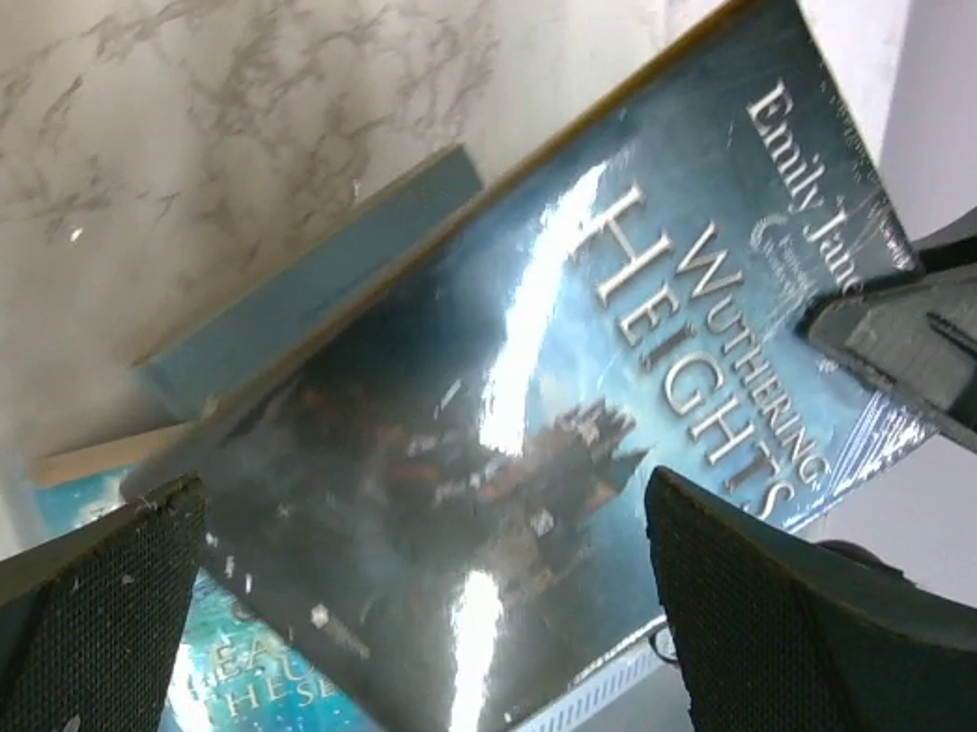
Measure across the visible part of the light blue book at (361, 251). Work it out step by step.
Actual size ~ 14.6 cm
Endpoints: (158, 396), (475, 171)
Size in the image = sqrt((475 - 158)**2 + (396 - 171)**2) = 389 px
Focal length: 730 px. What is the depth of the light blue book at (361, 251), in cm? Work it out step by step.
Depth = focal length * actual size / size in the image = 730 * 14.6 / 389 = 27.4 cm
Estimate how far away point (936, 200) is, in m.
0.718
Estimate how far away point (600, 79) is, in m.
0.405
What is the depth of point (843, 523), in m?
0.844
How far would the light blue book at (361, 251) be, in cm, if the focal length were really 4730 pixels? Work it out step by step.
Depth = focal length * actual size / size in the image = 4730 * 14.6 / 389 = 177.5 cm
